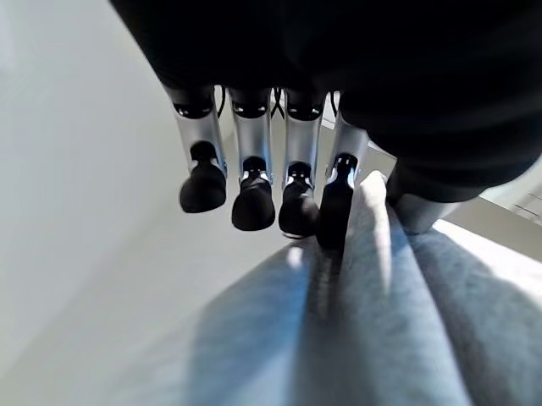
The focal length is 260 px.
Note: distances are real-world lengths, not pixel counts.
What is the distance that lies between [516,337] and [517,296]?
0.01 m

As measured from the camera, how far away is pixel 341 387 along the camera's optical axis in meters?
0.07

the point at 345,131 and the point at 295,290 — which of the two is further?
the point at 345,131

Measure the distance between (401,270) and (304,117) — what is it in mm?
97

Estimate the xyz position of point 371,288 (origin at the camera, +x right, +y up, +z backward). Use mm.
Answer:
(30, -22, -84)

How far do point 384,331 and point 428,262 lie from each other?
1.62 inches

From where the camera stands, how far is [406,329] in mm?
69

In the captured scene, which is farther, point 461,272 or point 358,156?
point 358,156

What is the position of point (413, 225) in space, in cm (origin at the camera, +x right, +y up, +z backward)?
(5.9, -0.3, -11.5)

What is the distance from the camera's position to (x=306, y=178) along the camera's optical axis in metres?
0.16

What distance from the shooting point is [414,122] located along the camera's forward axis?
6.3cm

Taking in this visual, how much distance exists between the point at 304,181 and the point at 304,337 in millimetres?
99

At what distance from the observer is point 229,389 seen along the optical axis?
7.7 centimetres

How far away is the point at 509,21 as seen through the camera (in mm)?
43

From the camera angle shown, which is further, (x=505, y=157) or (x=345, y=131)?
(x=345, y=131)

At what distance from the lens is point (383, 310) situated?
76 millimetres

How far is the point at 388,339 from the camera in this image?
6.9 centimetres

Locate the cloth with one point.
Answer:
(380,321)
